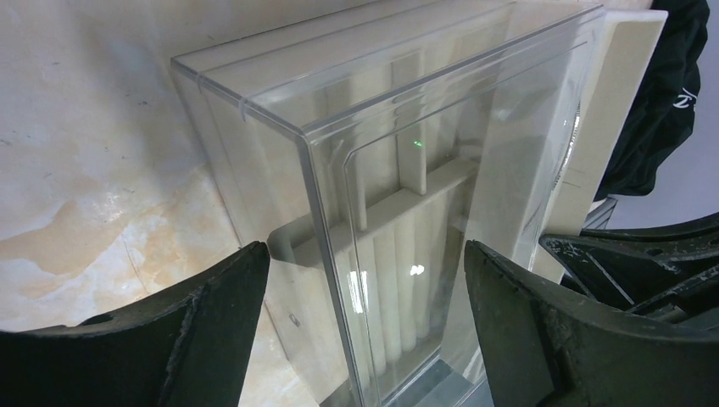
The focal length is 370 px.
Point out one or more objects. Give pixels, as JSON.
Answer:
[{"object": "clear case", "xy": [254, 93]}]

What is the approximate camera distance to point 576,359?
0.229 ft

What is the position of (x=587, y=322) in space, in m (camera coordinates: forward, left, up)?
(0.070, -0.042, -0.023)

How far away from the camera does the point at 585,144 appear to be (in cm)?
25.5

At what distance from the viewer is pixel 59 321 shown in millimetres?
159

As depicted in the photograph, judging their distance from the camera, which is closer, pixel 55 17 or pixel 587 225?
pixel 55 17

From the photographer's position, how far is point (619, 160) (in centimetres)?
47.4

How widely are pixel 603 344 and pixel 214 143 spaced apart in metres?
0.149

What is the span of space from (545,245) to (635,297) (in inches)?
2.76

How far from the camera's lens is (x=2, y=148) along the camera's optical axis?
12.4cm

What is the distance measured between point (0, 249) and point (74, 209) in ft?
0.087

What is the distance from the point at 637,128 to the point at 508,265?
1.481 feet

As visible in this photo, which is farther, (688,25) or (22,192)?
(688,25)

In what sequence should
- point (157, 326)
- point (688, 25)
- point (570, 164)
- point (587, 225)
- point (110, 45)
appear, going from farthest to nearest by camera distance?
point (587, 225) > point (688, 25) > point (570, 164) > point (110, 45) > point (157, 326)

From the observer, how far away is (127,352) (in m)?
0.062

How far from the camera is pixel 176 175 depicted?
0.165 metres

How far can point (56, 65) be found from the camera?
12.3cm

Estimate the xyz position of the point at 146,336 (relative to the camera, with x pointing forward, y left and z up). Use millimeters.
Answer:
(67, 40, -24)
